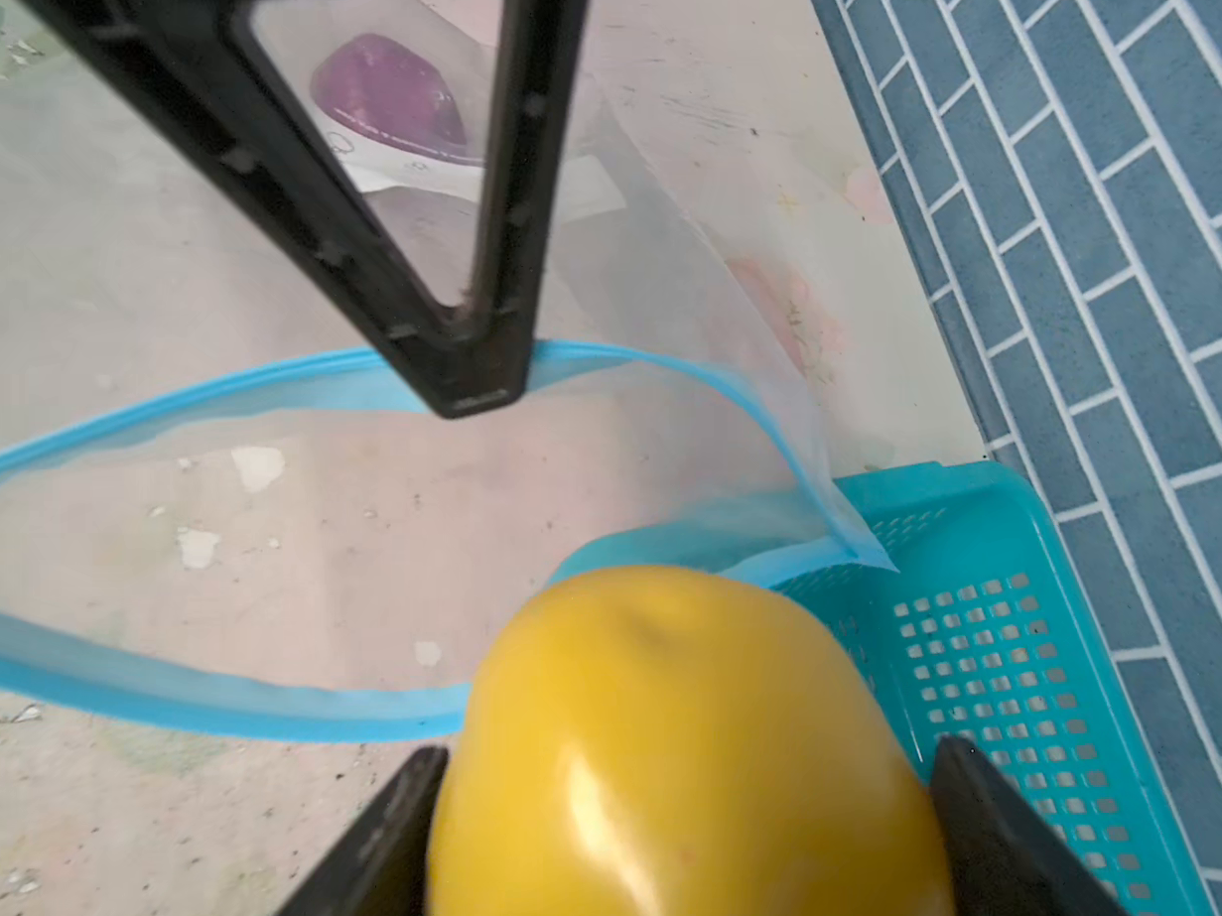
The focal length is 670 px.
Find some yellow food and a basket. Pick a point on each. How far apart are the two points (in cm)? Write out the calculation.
Yellow food: pixel (687, 798), depth ≈ 7.0 cm
Basket: pixel (972, 641), depth ≈ 35.0 cm
Gap in the image plane ≈ 17.1 cm
Depth gap = 35.0 - 7.0 = 28.0 cm
Straight-line distance = √(gap in the image plane² + depth gap²) = √(17.1² + 28.0²) = 32.8 cm
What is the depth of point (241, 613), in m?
0.255
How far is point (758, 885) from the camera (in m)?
0.068
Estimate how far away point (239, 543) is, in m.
0.264
